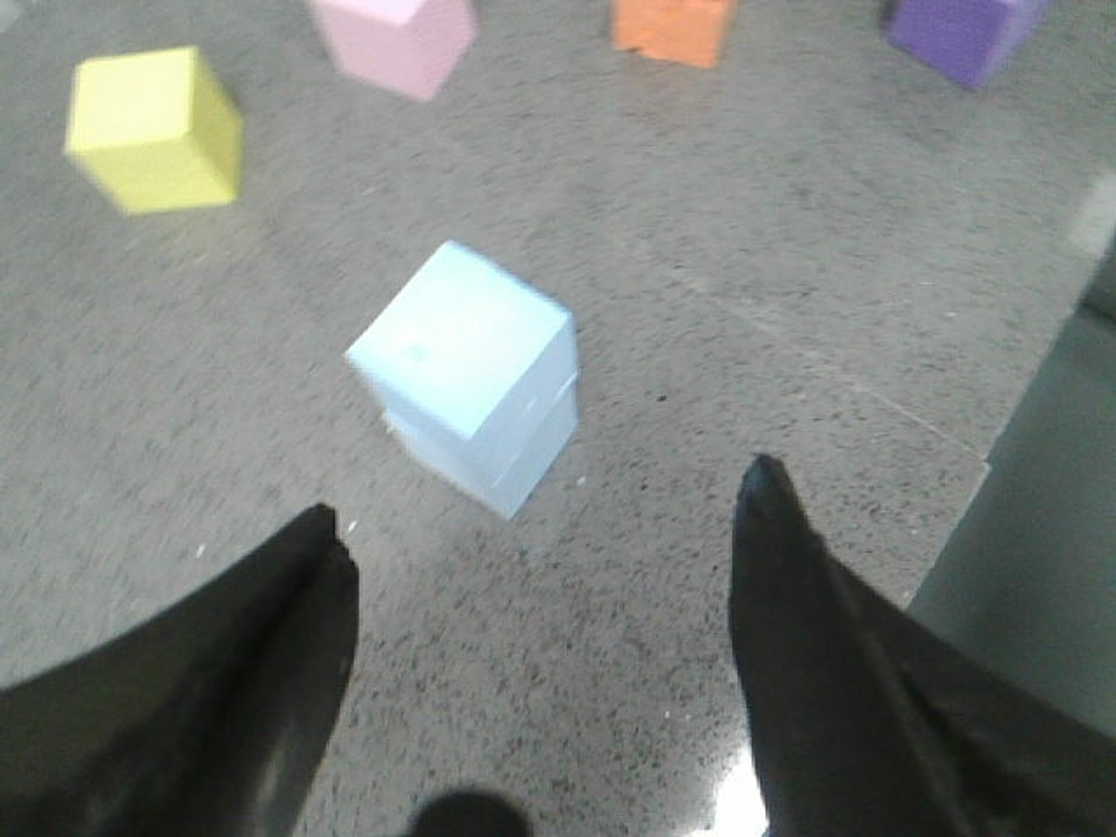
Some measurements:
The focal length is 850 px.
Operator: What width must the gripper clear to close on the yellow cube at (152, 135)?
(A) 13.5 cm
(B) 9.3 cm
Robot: B
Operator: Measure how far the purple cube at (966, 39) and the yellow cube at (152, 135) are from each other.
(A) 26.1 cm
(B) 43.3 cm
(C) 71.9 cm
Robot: B
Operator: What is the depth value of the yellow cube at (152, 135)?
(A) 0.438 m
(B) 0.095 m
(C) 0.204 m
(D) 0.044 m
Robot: A
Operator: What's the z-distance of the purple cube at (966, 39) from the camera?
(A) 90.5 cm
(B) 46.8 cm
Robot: B
